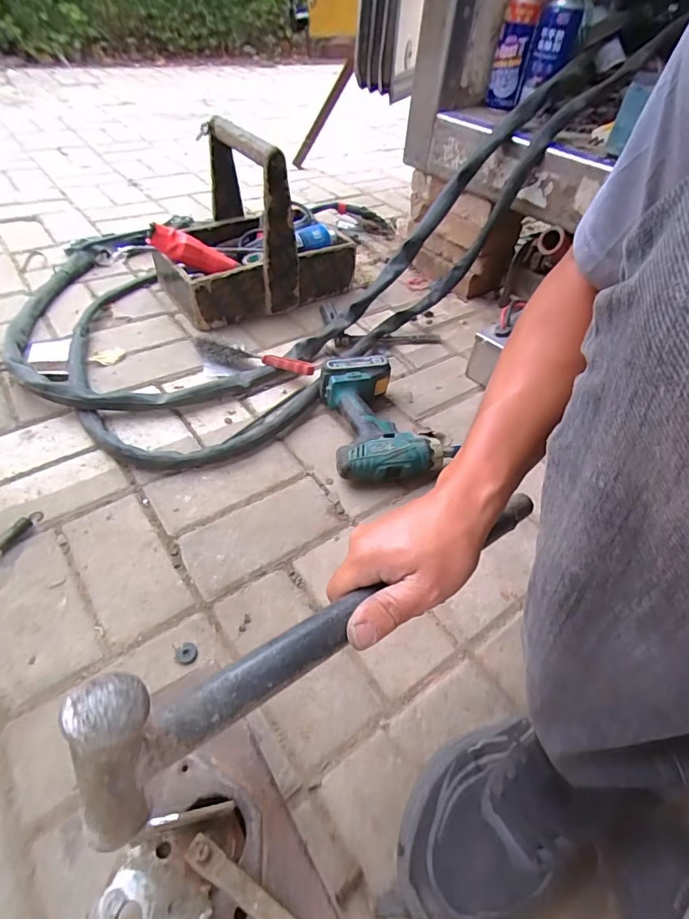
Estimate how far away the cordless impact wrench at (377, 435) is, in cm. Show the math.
Opposite edges: (338, 449), (458, 448)
True size parallel to the image plane ≈ 17.5 cm
Apparent size = √((458 − 338)² + (449 − 448)²) = 120 px
Focal length ≈ 470 px
Depth = focal length × true size / apparent size = 470 × 17.5 / 120 = 68.5 cm
